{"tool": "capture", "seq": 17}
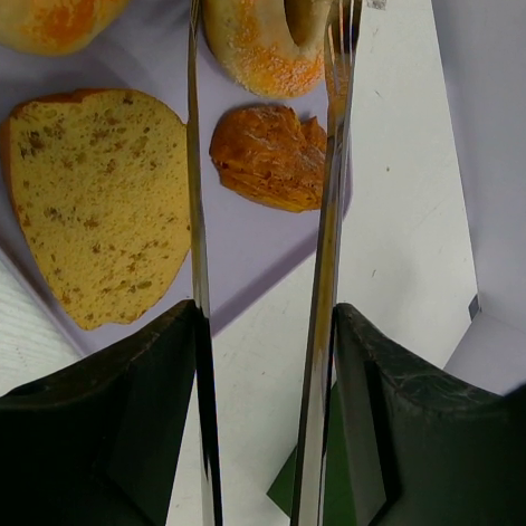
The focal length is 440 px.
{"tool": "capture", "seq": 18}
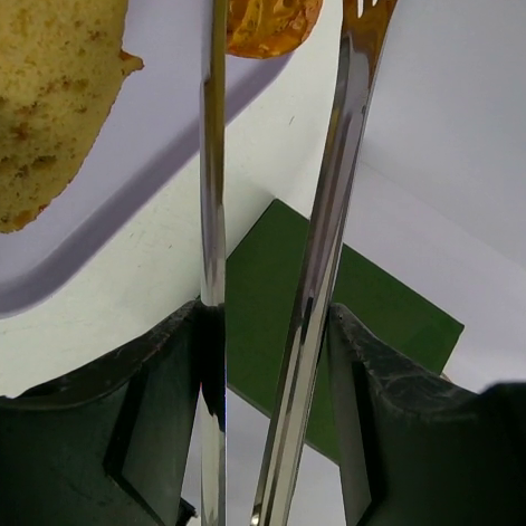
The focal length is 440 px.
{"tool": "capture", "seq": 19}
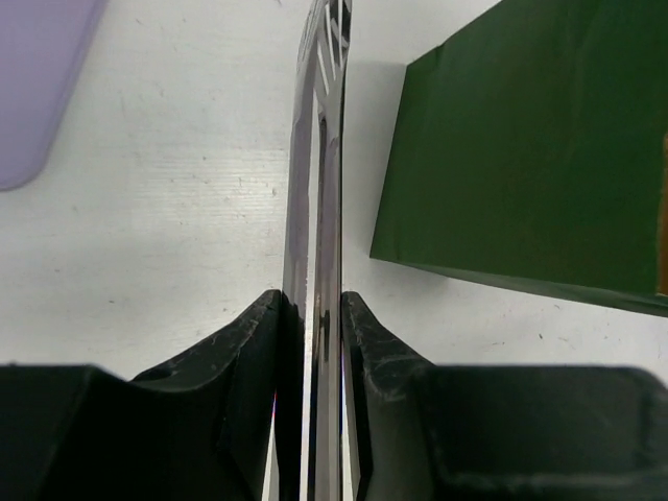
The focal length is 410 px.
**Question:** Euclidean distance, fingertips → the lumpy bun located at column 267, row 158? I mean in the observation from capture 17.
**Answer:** Approximately 4.7 inches.

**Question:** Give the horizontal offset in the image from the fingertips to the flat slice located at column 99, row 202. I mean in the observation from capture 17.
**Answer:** Estimate: 2.7 inches left.

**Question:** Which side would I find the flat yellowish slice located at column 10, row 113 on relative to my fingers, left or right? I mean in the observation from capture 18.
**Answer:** left

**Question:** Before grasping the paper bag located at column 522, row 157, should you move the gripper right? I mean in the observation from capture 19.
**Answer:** Yep.

